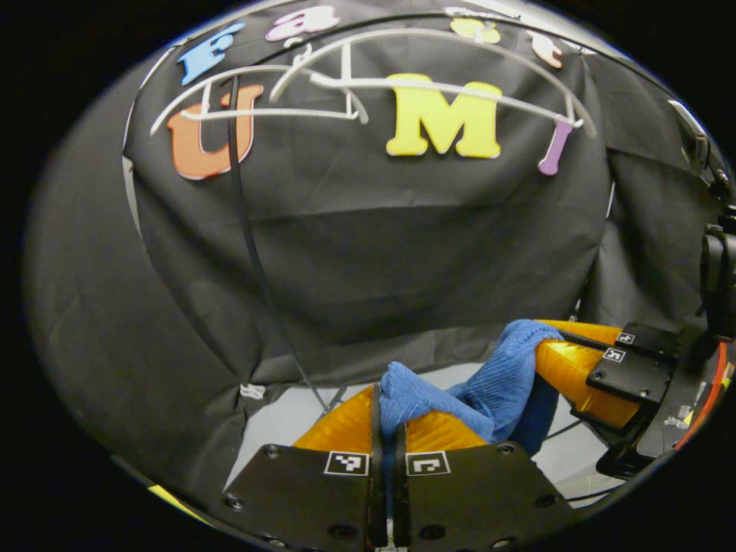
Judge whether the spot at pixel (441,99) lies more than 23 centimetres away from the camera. Yes
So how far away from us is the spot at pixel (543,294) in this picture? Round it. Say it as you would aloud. Seventy-five centimetres
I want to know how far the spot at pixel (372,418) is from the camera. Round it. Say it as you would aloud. Ten centimetres
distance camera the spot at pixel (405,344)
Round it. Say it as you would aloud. Ninety-four centimetres
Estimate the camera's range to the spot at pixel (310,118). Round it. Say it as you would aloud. Forty-five centimetres
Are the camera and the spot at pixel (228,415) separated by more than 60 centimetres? Yes
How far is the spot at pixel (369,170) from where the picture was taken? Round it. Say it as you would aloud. Fifty-five centimetres
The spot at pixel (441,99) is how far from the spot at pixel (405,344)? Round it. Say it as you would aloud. Ninety-six centimetres
